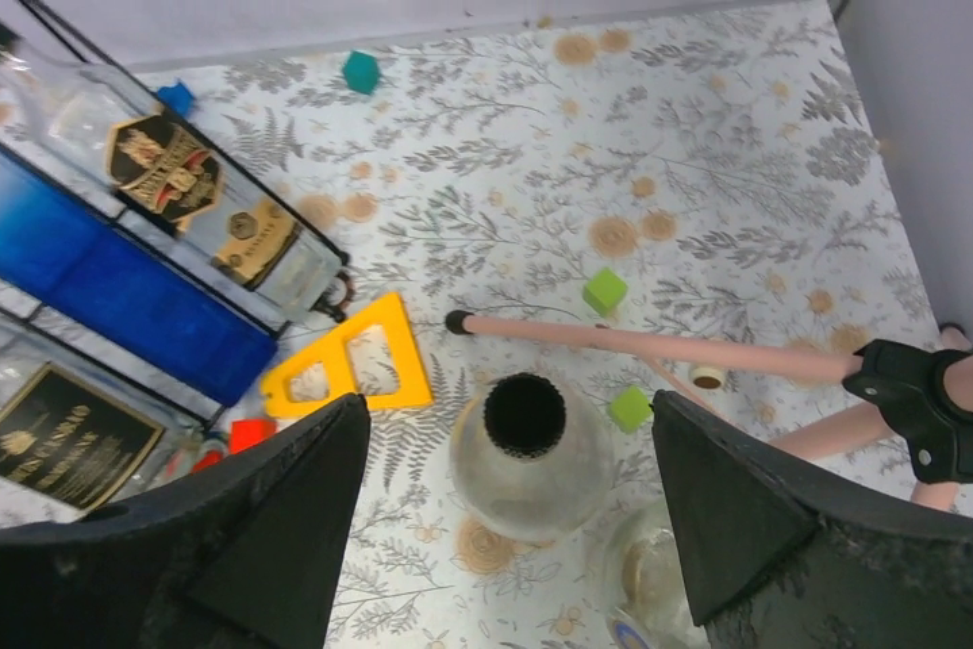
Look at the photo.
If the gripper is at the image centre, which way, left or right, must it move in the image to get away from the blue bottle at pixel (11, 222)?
Right
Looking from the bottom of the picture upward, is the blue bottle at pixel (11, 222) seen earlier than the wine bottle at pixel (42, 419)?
No
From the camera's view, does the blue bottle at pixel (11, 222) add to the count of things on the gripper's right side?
No
